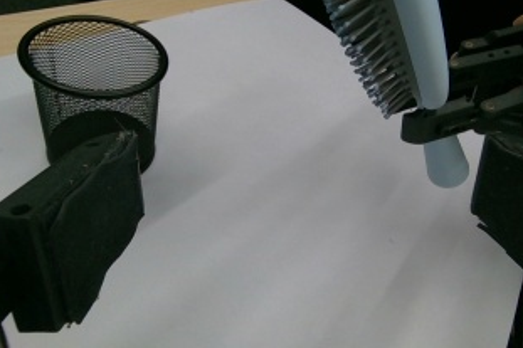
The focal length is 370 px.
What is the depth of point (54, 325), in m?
0.06
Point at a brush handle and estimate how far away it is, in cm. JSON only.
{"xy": [446, 162], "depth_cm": 25.3}
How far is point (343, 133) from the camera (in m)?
0.42
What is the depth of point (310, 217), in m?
0.33
